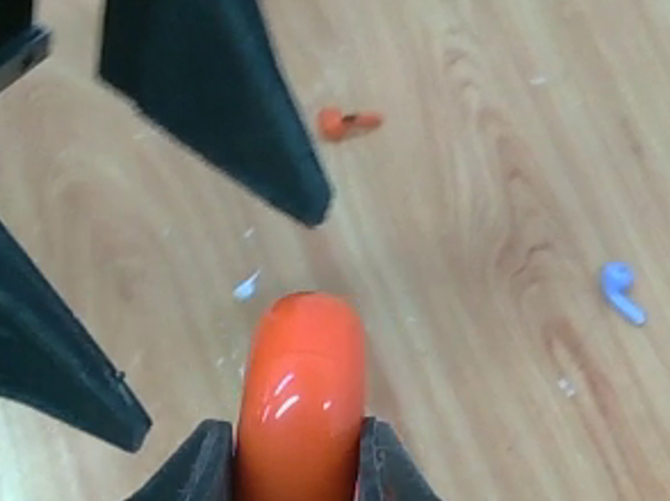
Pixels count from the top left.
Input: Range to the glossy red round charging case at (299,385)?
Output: The depth is 13.6 cm.
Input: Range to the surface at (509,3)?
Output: The depth is 49.3 cm.
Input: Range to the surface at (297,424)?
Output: The depth is 13.4 cm.
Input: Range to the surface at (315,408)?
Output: The depth is 13.5 cm.
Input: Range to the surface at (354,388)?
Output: The depth is 14.0 cm.
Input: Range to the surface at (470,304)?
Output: The depth is 43.1 cm.
